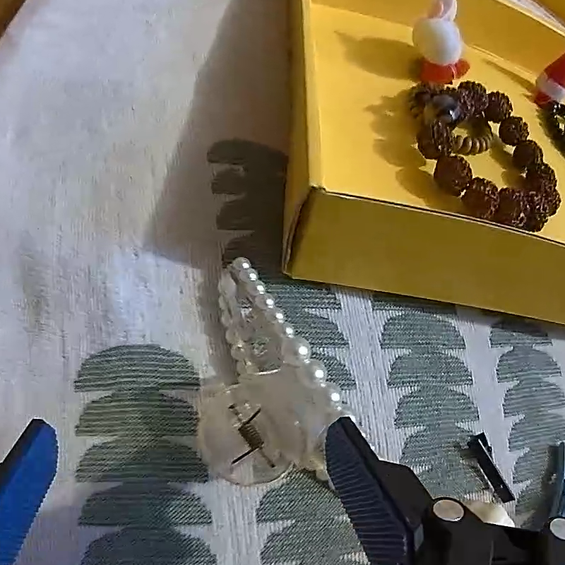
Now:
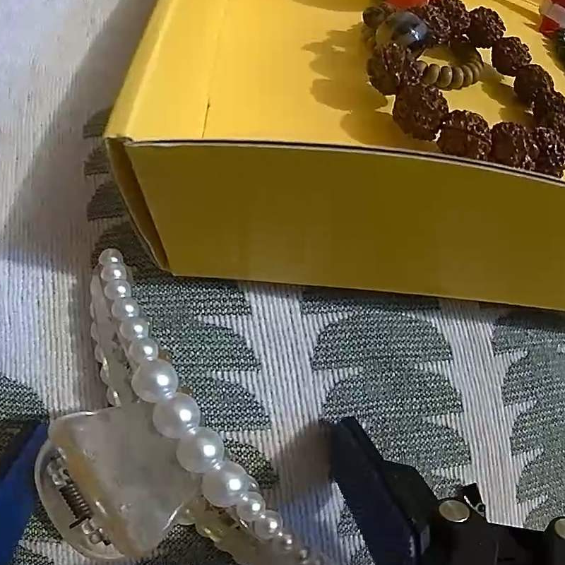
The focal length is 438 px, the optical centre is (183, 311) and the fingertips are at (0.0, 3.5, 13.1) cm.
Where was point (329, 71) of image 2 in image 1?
[384, 132]
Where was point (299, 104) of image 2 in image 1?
[366, 159]
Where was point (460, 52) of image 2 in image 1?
[476, 125]
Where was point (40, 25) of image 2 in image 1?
[143, 48]
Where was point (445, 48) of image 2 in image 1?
[468, 122]
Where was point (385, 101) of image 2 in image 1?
[425, 162]
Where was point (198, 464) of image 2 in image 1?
[328, 406]
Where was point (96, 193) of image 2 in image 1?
[222, 209]
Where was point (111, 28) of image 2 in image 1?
[212, 65]
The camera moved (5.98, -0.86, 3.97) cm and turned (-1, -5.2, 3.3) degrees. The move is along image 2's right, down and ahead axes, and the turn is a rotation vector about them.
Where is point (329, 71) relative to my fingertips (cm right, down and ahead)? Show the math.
Same point in image 1: (384, 132)
Lens distortion: too large to triangulate
Depth ≈ 14.7 cm
Right of the camera ≈ 5.7 cm
Down from the camera ≈ -9.5 cm
From the fingertips = (right, down, depth) - fingertips = (5.7, -9.5, 14.7) - (0.0, 3.5, 13.1) = (5.7, -13.0, 1.6) cm
Is that point where the fingertips would close? no
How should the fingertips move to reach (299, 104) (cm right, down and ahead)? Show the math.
Same point in image 1: (366, 159)
Lens distortion: too large to triangulate
Depth ≈ 14.2 cm
Right of the camera ≈ 4.2 cm
Down from the camera ≈ -7.5 cm
From the fingertips = (right, down, depth) - fingertips = (4.2, -7.5, 14.2) - (0.0, 3.5, 13.1) = (4.2, -11.0, 1.1) cm
Is that point where the fingertips would close? no
